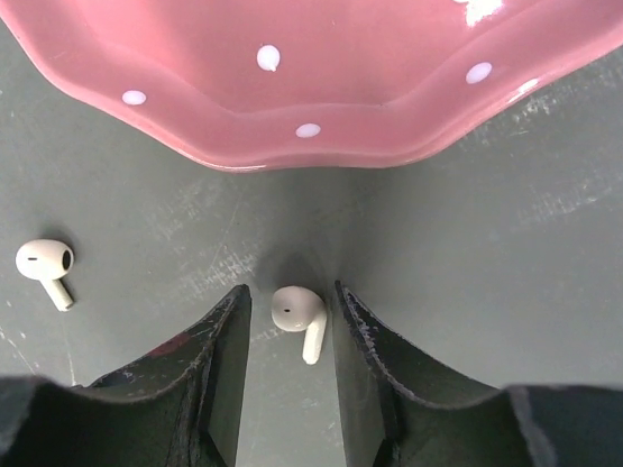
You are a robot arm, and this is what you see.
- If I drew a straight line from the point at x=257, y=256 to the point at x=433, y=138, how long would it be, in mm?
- Approx. 74 mm.
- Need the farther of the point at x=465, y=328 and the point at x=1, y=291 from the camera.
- The point at x=1, y=291.
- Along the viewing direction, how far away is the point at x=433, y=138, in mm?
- Approx. 104 mm.
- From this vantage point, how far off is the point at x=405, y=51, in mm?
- Approx. 112 mm.
